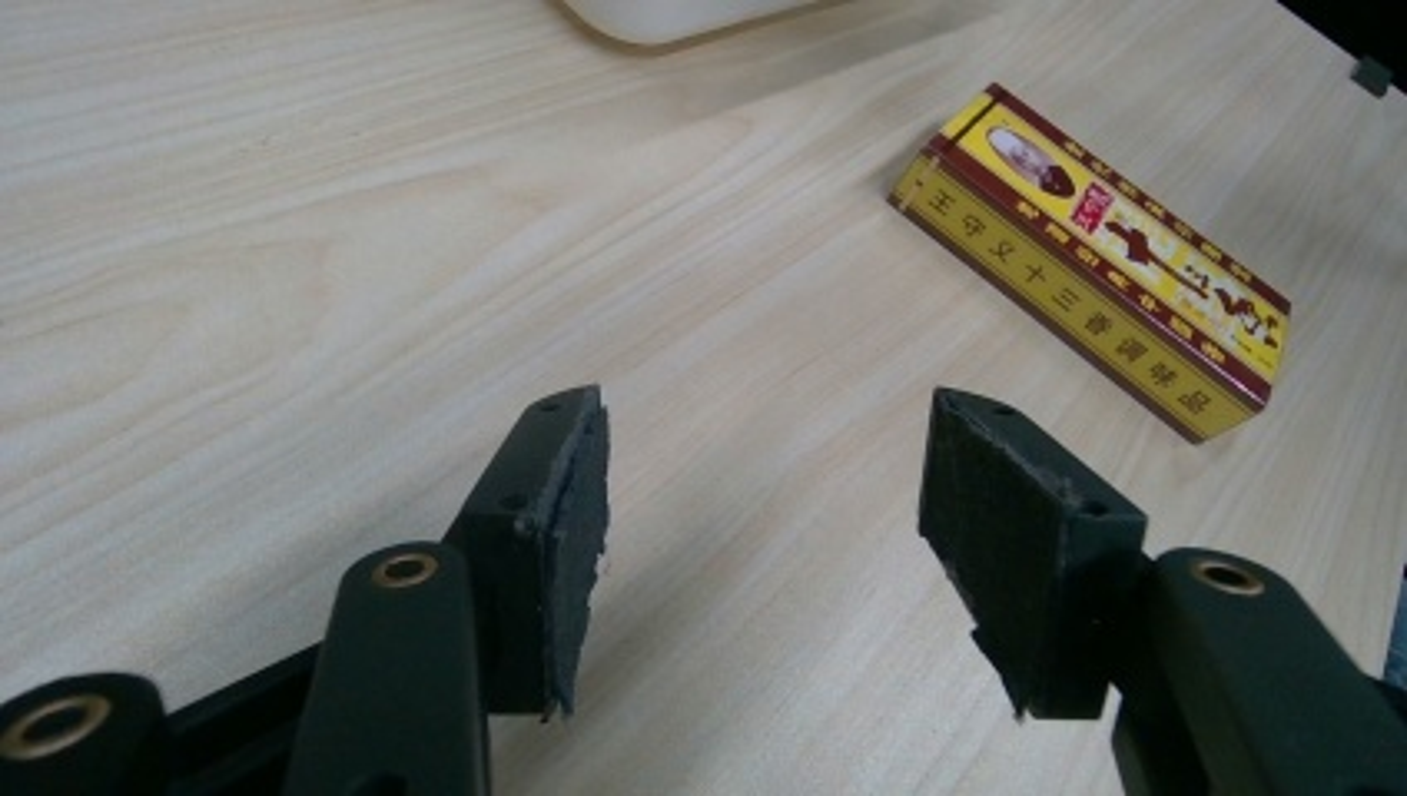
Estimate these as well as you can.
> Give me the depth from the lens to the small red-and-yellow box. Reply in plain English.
Looks like 203 millimetres.
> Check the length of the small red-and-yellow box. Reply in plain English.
Around 118 millimetres long.
